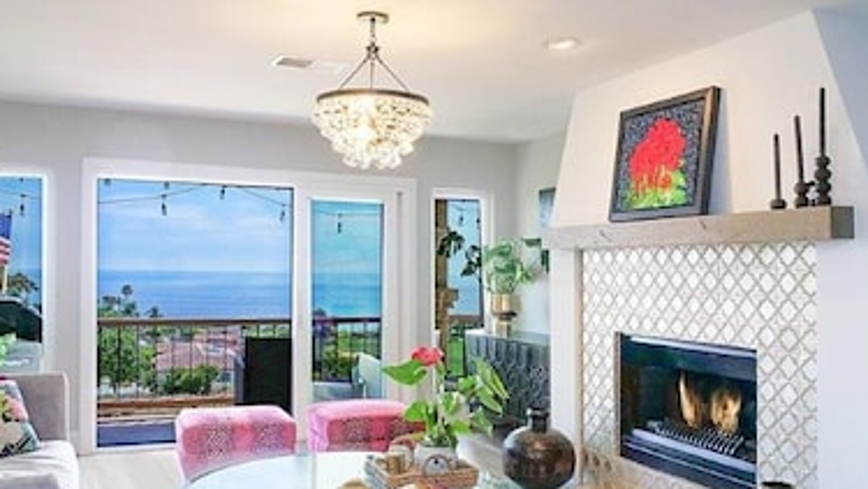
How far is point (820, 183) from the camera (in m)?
3.479
